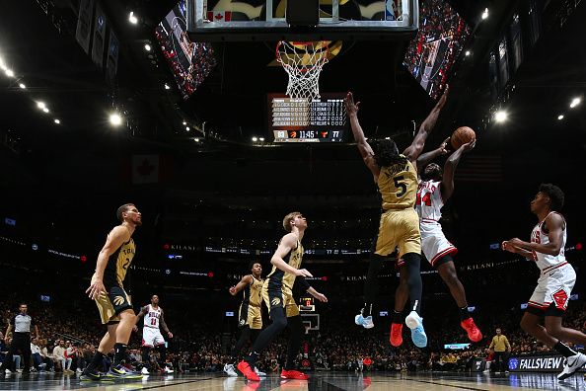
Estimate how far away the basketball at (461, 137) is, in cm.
613.3
